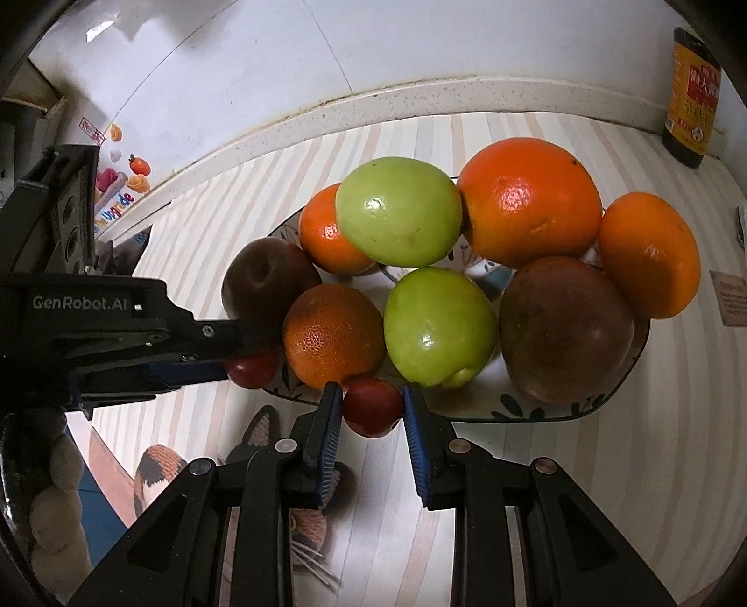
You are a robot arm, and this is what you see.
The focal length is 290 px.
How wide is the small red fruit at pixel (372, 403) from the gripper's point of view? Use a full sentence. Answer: The physical width of the small red fruit at pixel (372, 403) comes out to 25 mm.
